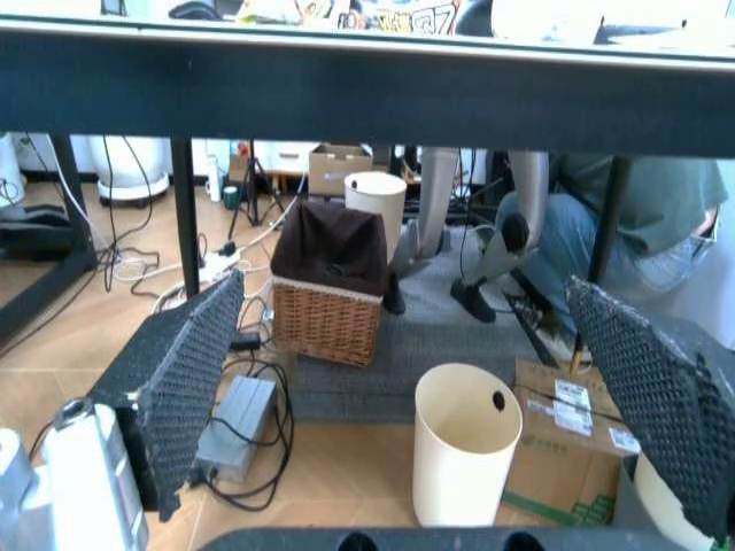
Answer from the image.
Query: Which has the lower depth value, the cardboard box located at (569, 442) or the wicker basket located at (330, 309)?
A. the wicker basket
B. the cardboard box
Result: B.
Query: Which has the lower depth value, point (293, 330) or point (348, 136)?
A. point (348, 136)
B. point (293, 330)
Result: A.
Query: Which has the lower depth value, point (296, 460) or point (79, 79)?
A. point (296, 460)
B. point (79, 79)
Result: B.
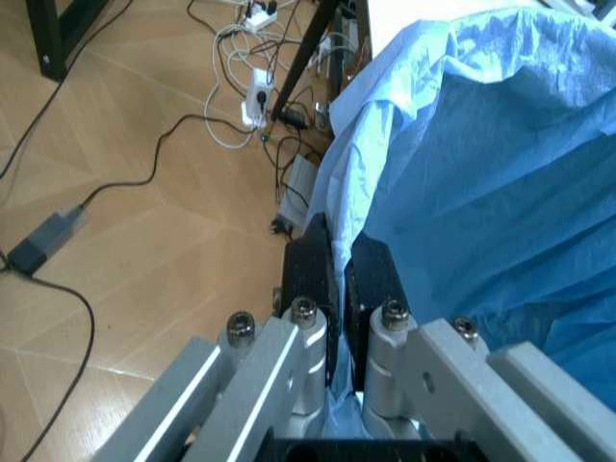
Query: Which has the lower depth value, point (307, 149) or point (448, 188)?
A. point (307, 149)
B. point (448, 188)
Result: B.
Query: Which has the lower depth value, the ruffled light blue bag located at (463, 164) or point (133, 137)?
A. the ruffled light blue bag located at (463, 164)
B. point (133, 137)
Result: A.
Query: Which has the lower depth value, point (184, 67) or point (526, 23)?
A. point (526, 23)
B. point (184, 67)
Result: A.
